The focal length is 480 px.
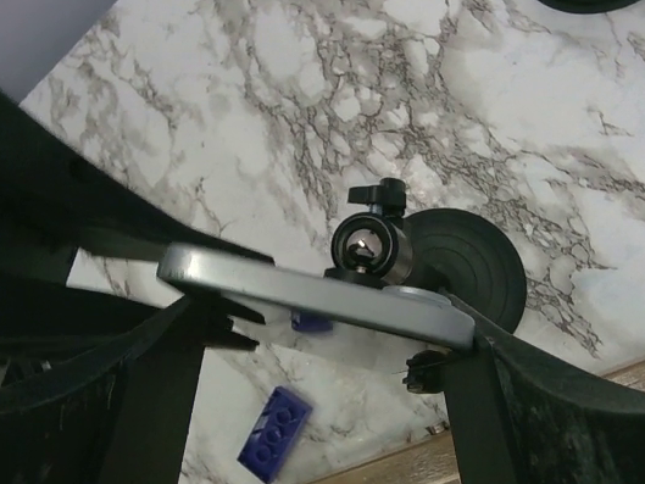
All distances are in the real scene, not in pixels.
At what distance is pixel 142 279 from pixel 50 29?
0.33 metres

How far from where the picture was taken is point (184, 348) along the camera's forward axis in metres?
0.13

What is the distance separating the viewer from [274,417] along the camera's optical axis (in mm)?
356

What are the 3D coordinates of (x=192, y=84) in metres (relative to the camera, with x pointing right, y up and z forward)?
(-0.124, 0.150, 0.459)

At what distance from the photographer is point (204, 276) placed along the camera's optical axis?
0.399 ft

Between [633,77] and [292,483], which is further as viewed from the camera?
[292,483]

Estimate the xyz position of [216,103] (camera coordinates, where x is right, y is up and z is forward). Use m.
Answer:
(-0.097, 0.128, 0.443)

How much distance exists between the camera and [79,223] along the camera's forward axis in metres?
0.15

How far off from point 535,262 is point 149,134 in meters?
0.37

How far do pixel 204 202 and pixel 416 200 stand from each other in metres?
0.19

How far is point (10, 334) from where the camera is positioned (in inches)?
4.86

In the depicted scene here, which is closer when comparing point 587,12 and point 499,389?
point 499,389

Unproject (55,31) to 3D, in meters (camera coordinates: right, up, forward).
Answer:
(-0.302, 0.239, 0.547)

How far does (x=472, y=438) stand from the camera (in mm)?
105

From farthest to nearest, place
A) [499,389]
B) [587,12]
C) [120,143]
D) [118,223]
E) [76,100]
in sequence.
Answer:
[76,100] → [120,143] → [587,12] → [118,223] → [499,389]

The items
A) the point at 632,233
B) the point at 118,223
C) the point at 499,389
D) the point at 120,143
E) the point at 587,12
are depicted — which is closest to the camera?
the point at 499,389

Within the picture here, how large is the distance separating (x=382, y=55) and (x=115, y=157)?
278 mm

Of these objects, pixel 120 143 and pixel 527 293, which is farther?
pixel 120 143

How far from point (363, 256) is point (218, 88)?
0.33 meters

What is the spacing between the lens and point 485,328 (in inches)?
4.20

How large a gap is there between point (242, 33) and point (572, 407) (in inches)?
17.97

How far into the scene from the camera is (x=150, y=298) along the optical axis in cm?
43.5

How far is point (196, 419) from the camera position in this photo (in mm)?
394
